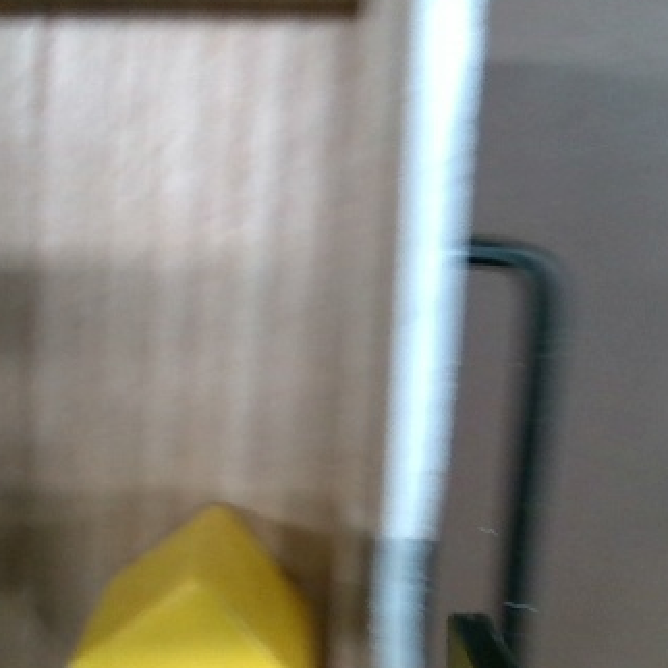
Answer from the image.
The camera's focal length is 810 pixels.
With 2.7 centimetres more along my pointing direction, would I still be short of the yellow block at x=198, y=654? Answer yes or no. yes
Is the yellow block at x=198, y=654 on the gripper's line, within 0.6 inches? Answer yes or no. no
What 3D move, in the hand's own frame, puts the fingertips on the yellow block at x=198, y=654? left: 0.7 centimetres; down: 3.2 centimetres; forward: 4.9 centimetres
